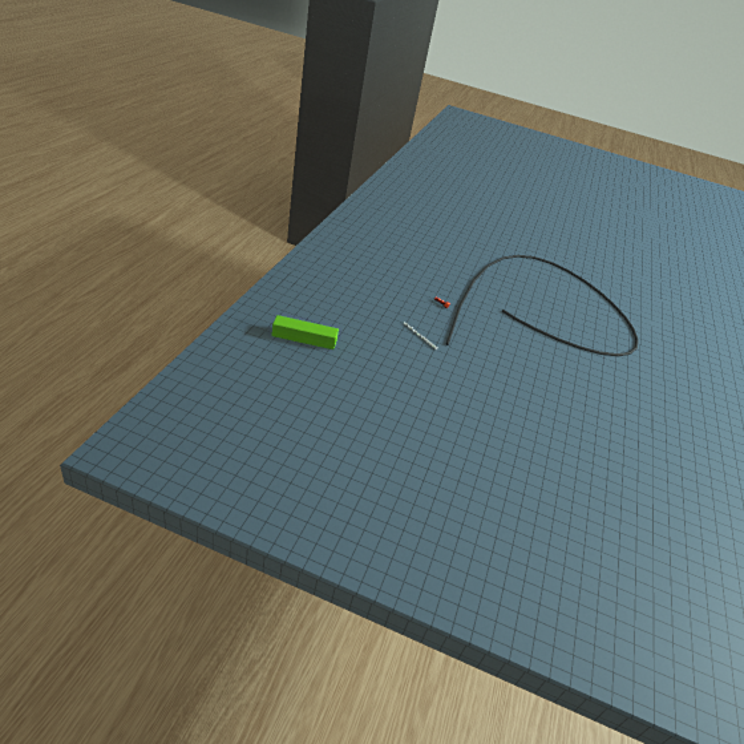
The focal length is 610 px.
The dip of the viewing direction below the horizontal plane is 40 deg.
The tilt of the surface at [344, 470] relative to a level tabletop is 0 deg.
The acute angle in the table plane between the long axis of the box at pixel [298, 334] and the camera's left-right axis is 8 deg.
